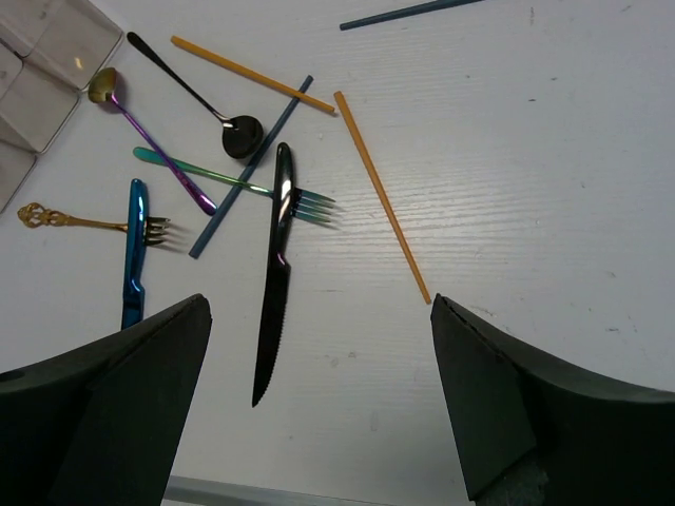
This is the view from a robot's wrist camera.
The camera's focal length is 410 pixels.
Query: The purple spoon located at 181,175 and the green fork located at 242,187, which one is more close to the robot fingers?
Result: green fork
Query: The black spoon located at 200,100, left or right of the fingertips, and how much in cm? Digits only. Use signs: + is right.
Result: -12.2
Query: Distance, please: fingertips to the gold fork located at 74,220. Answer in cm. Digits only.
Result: 36.1
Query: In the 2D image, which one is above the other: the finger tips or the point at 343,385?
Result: the finger tips
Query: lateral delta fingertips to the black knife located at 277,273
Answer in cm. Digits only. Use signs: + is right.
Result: -4.3
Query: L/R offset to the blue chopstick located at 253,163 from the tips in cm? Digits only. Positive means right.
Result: -6.8
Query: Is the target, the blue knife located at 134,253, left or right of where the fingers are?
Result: left
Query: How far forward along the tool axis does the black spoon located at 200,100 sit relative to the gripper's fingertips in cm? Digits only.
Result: 26.9
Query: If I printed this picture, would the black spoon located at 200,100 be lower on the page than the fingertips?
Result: no
